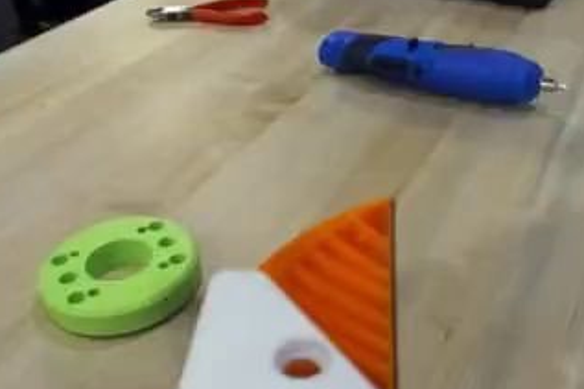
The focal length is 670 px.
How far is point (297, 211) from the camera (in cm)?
46.9
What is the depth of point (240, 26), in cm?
73.6
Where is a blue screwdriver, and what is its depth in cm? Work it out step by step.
Pixel: (459, 70)
Edges: (318, 53), (565, 86)
Size in the image = sqrt((565 - 318)^2 + (86 - 53)^2) = 249 px
Physical size: about 23.0 cm
Distance = focal length * physical size / size in the image = 670 * 23.0 / 249 = 61.9 cm
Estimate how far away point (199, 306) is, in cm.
39.4
